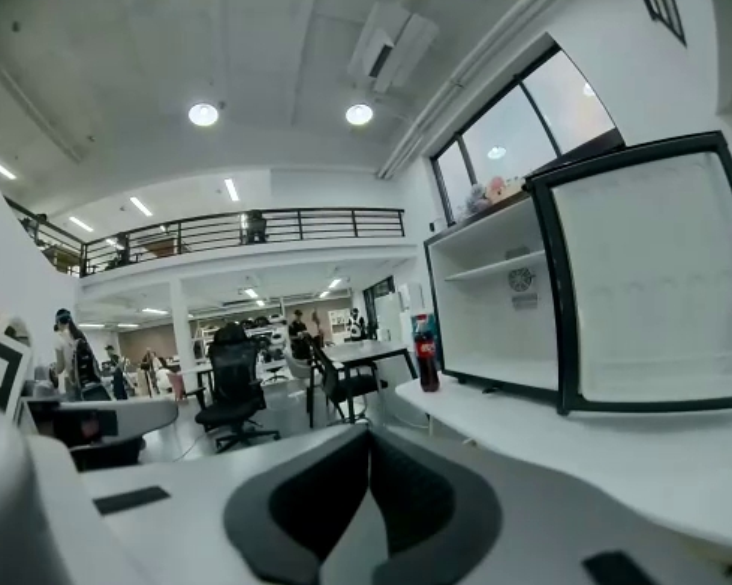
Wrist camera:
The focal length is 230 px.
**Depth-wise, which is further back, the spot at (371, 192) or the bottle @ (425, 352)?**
the spot at (371, 192)

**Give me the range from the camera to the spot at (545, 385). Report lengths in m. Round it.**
0.40 meters

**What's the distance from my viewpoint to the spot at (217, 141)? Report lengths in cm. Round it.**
401 centimeters

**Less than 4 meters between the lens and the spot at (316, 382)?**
yes

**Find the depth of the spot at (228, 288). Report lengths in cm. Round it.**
479 centimeters

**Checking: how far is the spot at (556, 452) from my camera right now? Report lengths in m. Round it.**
0.25 meters

